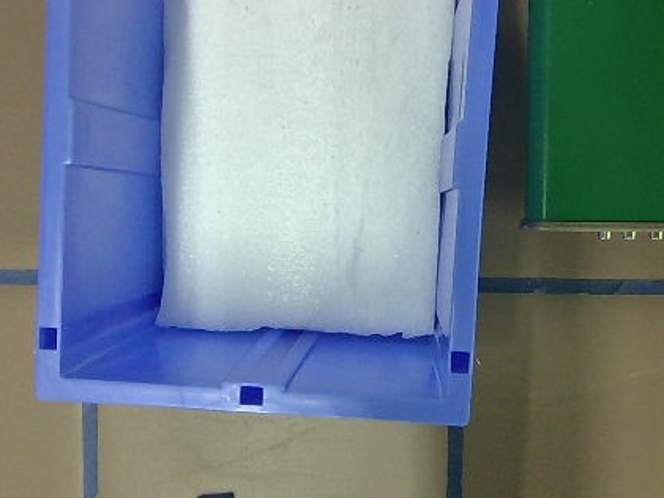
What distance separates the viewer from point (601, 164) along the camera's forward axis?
1.258ft

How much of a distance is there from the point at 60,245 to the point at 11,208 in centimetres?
16.6

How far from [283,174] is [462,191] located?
0.472ft

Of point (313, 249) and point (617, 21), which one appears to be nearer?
point (617, 21)

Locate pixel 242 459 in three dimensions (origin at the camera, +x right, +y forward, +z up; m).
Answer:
(-0.059, 0.488, -0.138)

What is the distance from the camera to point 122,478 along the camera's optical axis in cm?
49.7

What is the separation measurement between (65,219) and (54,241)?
1.1 cm

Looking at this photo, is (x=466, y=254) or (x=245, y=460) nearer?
(x=466, y=254)

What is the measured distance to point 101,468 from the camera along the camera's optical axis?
0.50 m

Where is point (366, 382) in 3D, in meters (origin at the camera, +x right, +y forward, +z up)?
(0.017, 0.361, -0.066)

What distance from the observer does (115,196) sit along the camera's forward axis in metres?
0.40

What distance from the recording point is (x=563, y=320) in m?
0.46

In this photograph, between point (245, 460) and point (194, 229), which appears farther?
point (245, 460)

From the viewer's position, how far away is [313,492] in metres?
0.49

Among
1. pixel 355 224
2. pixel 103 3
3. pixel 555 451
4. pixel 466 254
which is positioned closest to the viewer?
pixel 466 254

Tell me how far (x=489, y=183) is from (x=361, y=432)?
18.2 centimetres

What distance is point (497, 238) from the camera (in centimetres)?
46.2

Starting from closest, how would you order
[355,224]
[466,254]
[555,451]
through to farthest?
[466,254] < [355,224] < [555,451]

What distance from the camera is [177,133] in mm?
443

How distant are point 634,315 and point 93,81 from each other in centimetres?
34.7

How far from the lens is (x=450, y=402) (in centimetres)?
33.4

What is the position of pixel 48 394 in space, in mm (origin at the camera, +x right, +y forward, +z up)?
(-130, 351, -67)

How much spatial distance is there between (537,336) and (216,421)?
0.710ft
